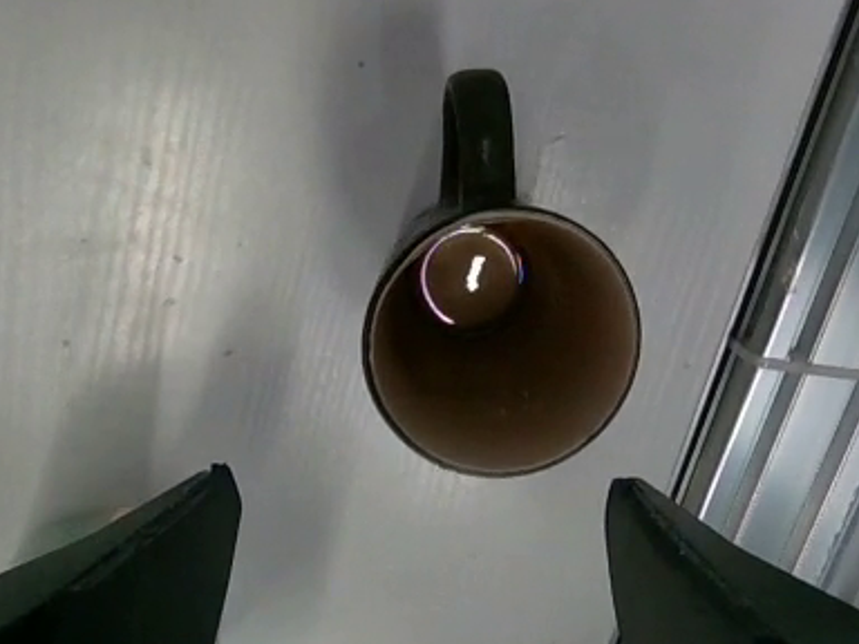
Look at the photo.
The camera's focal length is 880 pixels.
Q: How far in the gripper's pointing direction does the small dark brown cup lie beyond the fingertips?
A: It's 11.8 cm.
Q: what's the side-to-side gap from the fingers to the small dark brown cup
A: Should be 2.1 cm to the right.
